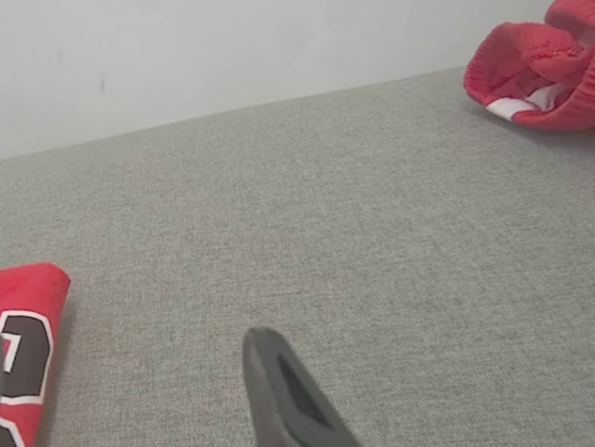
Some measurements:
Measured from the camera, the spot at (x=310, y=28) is 621 mm away.
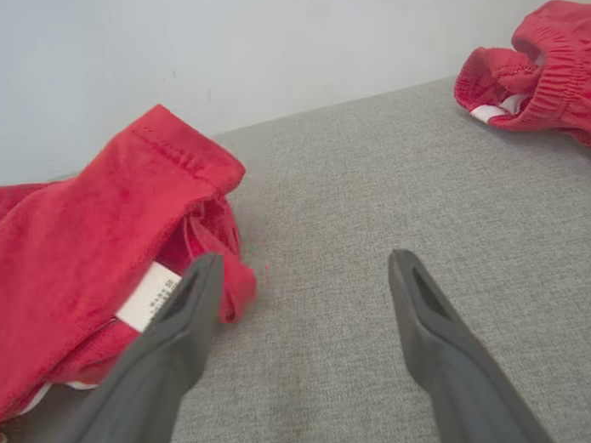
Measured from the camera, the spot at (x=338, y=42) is 539 mm away.
